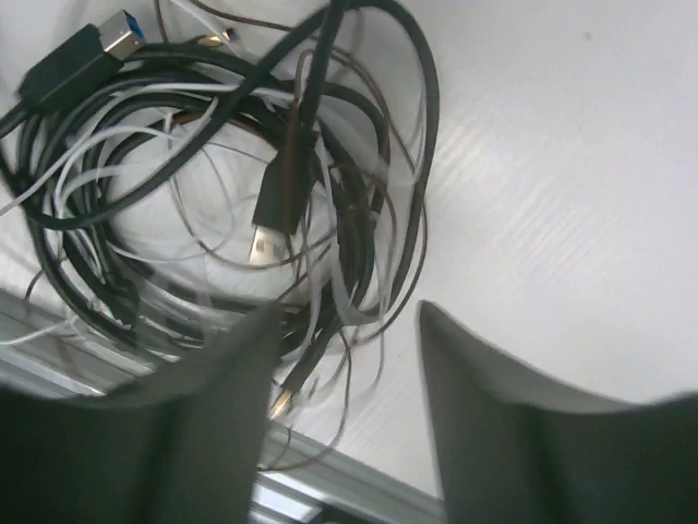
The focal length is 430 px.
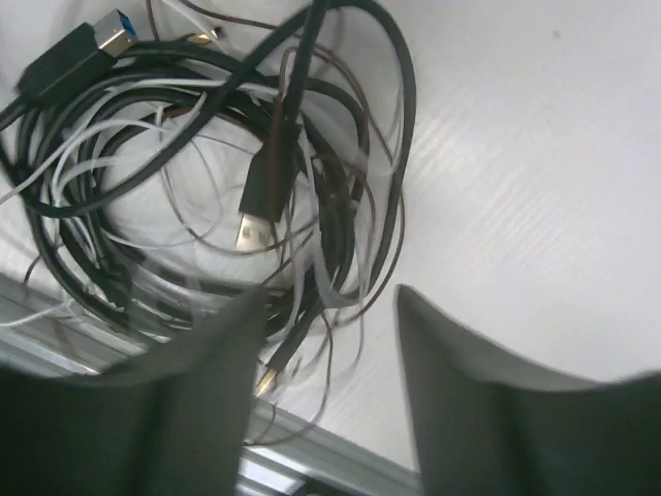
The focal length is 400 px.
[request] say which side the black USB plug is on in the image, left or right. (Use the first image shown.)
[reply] left
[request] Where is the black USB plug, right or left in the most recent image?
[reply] left
